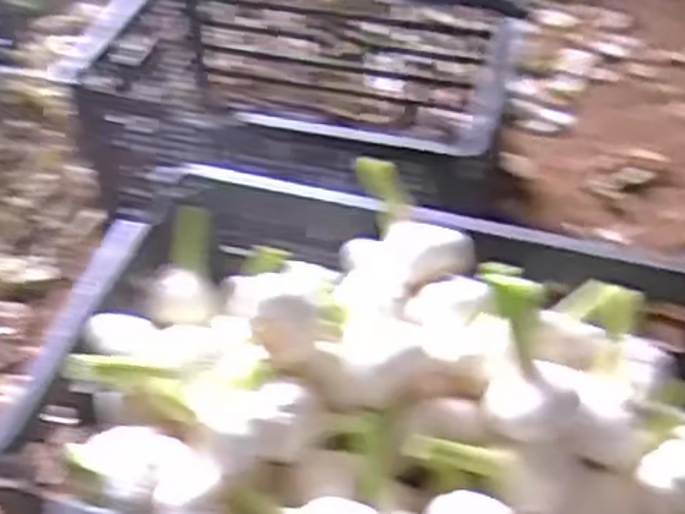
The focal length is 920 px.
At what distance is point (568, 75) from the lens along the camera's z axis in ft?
4.21

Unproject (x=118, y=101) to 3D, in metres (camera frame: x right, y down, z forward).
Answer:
(-0.245, -0.170, 1.005)

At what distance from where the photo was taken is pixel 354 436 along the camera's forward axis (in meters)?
0.59

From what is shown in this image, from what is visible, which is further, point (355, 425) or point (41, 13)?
point (41, 13)

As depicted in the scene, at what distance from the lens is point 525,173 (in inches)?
45.36

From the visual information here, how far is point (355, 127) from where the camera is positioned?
1.15 metres

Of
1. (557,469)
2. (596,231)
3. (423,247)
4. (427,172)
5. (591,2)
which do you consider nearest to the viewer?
(557,469)

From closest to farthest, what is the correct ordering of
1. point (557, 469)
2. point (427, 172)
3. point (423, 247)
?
point (557, 469) → point (423, 247) → point (427, 172)

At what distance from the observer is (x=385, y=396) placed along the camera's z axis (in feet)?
1.95

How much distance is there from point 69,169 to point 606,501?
823 mm

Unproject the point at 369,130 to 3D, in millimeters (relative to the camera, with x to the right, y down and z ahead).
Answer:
(33, -154, 1144)

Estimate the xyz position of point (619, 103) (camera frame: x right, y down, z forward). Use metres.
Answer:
(0.358, -0.198, 1.238)

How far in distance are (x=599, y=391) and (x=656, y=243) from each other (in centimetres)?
55.0

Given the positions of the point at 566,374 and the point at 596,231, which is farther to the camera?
the point at 596,231

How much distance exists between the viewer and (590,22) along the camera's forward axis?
4.417ft

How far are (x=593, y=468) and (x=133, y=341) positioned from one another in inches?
12.75

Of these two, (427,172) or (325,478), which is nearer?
(325,478)

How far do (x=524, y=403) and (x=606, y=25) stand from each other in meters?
0.92

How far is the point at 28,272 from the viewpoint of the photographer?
42.10 inches

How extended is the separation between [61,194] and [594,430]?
30.94 inches

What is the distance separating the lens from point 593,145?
3.885 feet

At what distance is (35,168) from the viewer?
3.850 feet

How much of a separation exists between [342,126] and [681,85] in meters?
0.46
